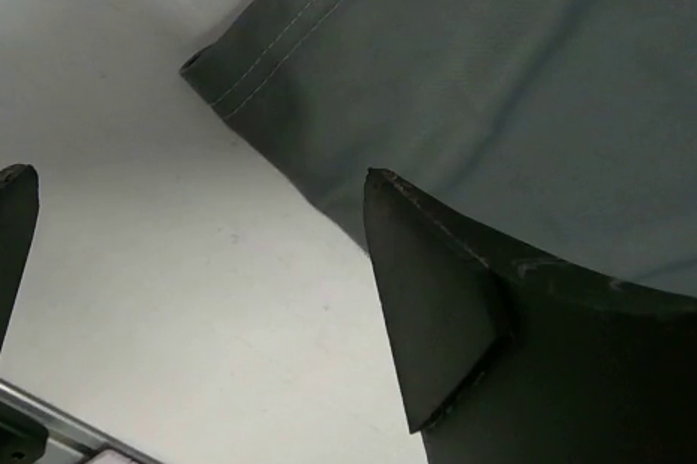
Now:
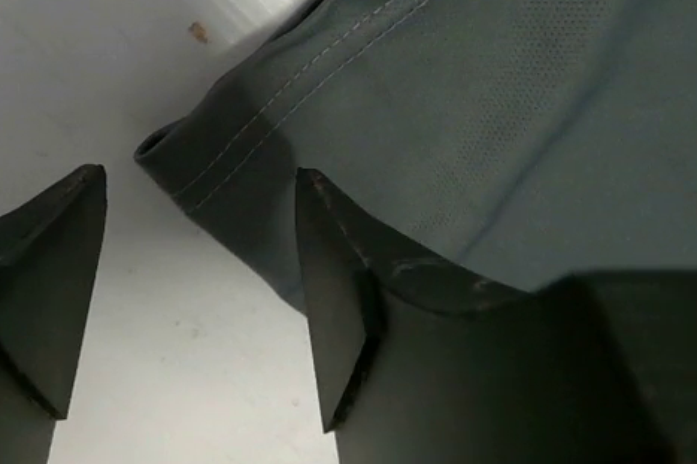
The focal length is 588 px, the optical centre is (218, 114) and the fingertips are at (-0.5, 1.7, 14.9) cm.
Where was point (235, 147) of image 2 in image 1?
[264, 61]
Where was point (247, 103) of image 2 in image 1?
[273, 24]
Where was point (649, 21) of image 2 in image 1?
out of view
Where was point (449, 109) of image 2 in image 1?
[452, 27]
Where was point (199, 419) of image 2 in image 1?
[240, 321]
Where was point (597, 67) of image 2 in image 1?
out of view
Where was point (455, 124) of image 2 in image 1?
[458, 40]
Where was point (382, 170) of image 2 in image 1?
[395, 83]
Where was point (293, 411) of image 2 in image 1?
[324, 314]
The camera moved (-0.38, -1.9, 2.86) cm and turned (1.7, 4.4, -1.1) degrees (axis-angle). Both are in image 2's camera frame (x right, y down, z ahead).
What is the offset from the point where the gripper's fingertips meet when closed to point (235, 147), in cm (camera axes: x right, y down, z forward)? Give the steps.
Same point in image 1: (264, 61)
Lens distortion: small
Corrected for the turn = (264, 61) rotated by (-1.7, -4.4, 1.1) degrees = (220, 79)
Shift in y = 79 - 147 = -68 px
Pixels from centre = 79 - 114 = -35 px
Depth = (focal length · move down - pixels from centre · move ahead) / shift = (588 · (-1.9) - (-35) · 2.86) / (-68) = (-1117.2 - (-100.1)) / (-68) = -1017.1 / (-68) = 15.0 cm
Right of the camera = (x - centre x) · depth / focal length = (235 - 218) · 15.0 / 588 = 0.4 cm
Down from the camera = (y - centre y) · depth / focal length = (147 - 114) · 15.0 / 588 = 0.8 cm
From the fingertips = (right, down, depth) - fingertips = (0.4, 0.8, 15.0) - (-0.5, 1.7, 14.9) = (0.9, -0.9, 0.1) cm
Between the fingers? maybe
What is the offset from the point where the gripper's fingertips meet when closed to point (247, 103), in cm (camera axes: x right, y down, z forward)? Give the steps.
Same point in image 1: (273, 24)
Lens distortion: small
Corrected for the turn = (273, 24) rotated by (-1.7, -4.4, 1.1) degrees = (229, 43)
Shift in y = 43 - 103 = -60 px
Pixels from centre = 43 - 114 = -71 px
Depth = (focal length · move down - pixels from centre · move ahead) / shift = (588 · (-1.9) - (-71) · 2.86) / (-60) = (-1117.2 - (-203.06)) / (-60) = -914.14 / (-60) = 15.2 cm
Right of the camera = (x - centre x) · depth / focal length = (247 - 218) · 15.2 / 588 = 0.7 cm
Down from the camera = (y - centre y) · depth / focal length = (103 - 114) · 15.2 / 588 = -0.3 cm
From the fingertips = (right, down, depth) - fingertips = (0.7, -0.3, 15.2) - (-0.5, 1.7, 14.9) = (1.2, -2.0, 0.3) cm
Between the fingers? no
